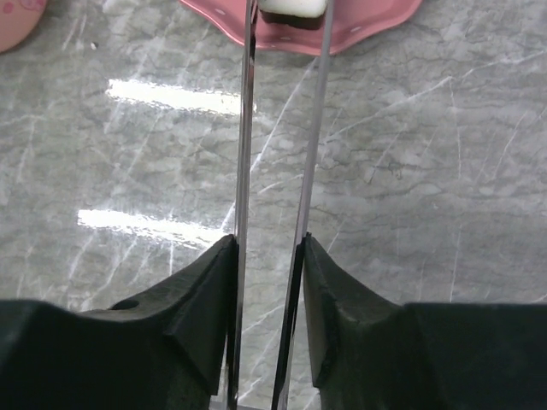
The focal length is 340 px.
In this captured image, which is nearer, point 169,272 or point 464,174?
point 464,174

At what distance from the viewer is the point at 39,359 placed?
0.034 metres

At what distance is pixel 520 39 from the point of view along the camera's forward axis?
0.218 meters

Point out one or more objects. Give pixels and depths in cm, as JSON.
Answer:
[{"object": "pink plate", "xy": [375, 22], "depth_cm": 20.3}]

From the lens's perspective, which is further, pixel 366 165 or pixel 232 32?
pixel 366 165

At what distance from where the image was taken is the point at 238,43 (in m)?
0.208

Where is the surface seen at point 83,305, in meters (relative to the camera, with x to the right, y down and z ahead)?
(-0.153, 0.079, 0.258)

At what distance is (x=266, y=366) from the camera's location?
0.840 feet

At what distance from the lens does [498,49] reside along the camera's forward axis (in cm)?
21.9

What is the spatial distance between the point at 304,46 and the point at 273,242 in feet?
0.431

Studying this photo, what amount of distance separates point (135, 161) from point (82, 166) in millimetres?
41

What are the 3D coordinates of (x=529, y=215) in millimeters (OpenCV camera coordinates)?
(174, 9, 231)

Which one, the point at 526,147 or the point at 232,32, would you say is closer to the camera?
the point at 232,32

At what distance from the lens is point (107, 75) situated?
0.235m

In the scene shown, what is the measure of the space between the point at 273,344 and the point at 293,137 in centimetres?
15.4

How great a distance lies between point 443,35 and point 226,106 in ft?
0.500

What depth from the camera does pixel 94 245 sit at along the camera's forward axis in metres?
0.252

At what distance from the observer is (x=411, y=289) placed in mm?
243
